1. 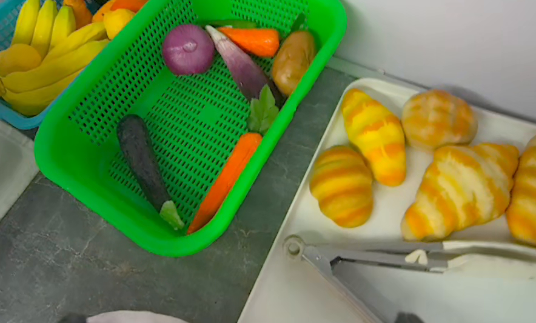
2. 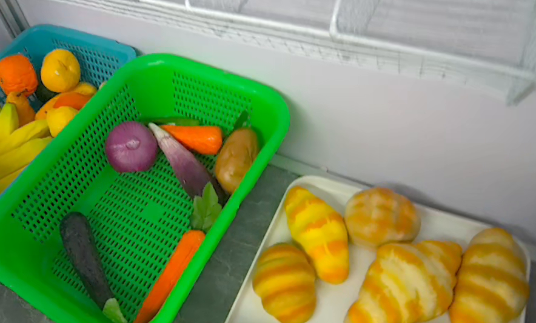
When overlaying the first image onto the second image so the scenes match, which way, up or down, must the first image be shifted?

Down

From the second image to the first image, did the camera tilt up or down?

Down

